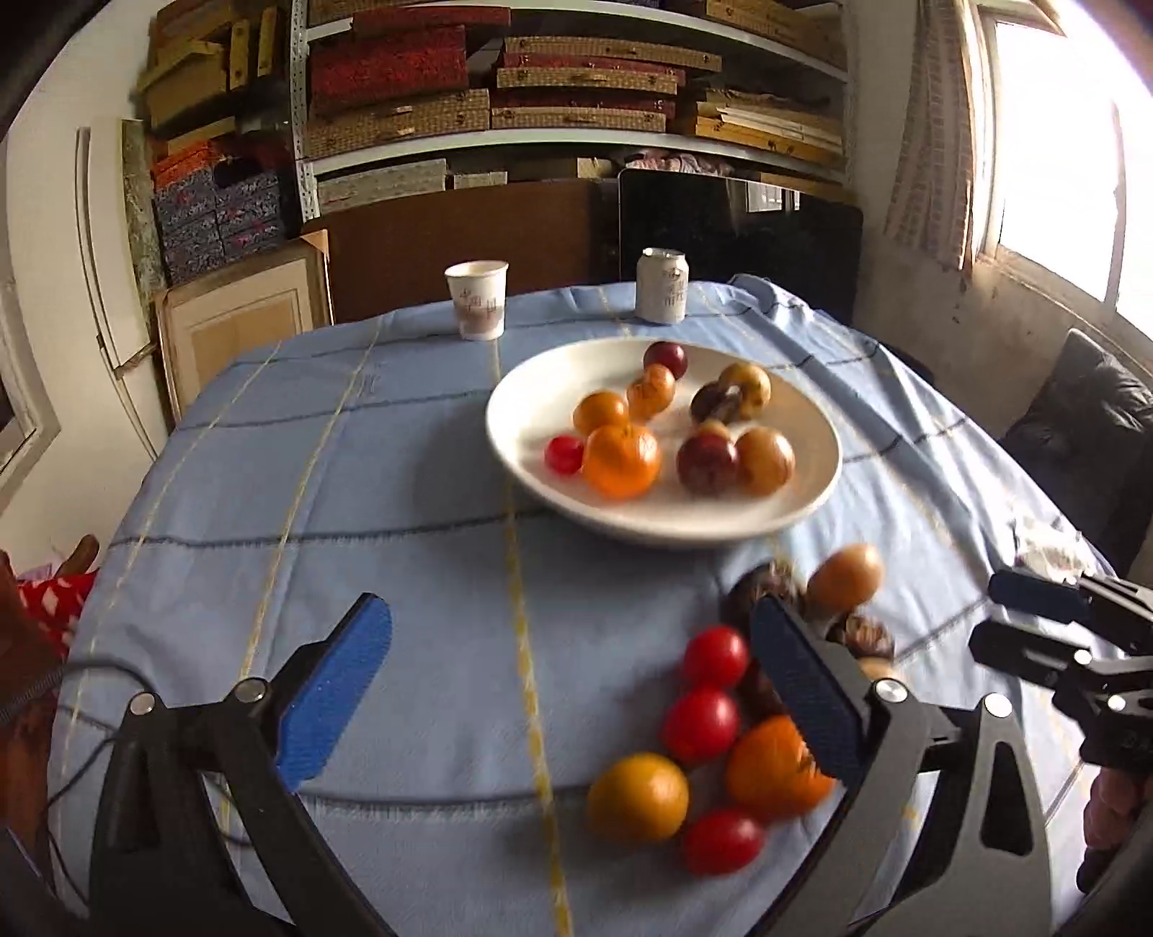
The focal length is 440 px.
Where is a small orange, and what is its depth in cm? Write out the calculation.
Location: (622, 457)
Endpoints: (584, 461), (660, 461)
Span in the image = 660 - 584 = 76 px
True span ≈ 4.5 cm
Distance = focal length * true span / span in the image = 440 * 4.5 / 76 = 26.1 cm
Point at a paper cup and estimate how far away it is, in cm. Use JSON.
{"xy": [478, 284], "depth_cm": 44.8}
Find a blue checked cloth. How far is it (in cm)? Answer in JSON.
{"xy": [334, 466], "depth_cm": 31.0}
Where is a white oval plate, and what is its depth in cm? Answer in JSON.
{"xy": [534, 401], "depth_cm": 34.3}
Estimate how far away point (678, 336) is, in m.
0.504
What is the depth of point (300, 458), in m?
0.320
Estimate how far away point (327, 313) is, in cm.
107.6
